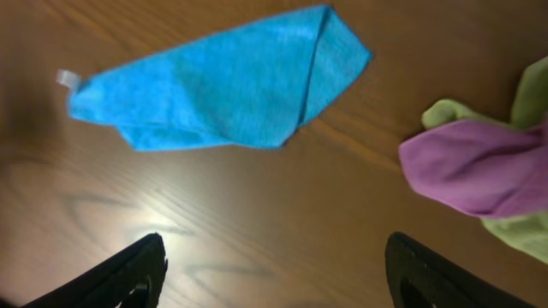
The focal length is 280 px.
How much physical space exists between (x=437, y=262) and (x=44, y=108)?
0.475m

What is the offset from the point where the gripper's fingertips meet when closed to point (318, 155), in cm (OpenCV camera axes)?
(6.0, -3.2, 25.4)

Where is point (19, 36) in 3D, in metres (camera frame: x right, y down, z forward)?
(-0.346, -0.160, 0.378)

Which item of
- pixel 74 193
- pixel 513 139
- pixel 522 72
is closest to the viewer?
pixel 513 139

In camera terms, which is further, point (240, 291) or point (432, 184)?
point (240, 291)

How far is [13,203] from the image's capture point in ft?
1.246

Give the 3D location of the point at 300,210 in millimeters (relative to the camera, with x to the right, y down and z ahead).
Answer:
(37, 73, 350)

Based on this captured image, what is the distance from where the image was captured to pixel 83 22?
0.372m

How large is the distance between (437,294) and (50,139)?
464 millimetres

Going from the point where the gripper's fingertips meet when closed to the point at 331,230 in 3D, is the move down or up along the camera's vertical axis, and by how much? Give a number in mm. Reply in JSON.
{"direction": "down", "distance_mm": 63}

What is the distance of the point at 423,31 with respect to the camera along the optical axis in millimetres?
339

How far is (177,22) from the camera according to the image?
0.362m

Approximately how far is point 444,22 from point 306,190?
0.268m

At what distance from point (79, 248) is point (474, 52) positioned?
568 mm

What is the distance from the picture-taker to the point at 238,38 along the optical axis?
0.353 m

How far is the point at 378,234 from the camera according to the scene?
34.4 cm

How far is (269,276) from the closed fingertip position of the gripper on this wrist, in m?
0.287

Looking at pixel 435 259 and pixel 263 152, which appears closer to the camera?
pixel 435 259

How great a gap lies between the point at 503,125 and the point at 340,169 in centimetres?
18.0

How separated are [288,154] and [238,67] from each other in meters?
0.128

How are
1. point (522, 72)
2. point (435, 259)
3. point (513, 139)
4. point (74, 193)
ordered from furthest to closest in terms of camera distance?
point (74, 193) → point (522, 72) → point (513, 139) → point (435, 259)

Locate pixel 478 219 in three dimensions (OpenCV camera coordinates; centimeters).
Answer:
(25.2, 8.1, 33.5)

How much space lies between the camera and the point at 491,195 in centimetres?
29.6

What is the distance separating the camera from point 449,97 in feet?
1.105

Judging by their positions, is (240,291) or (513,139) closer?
(513,139)

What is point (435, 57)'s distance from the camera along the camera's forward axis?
33.8cm

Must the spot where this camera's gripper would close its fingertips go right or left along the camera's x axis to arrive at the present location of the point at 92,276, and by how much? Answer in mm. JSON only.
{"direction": "left", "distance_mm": 42}
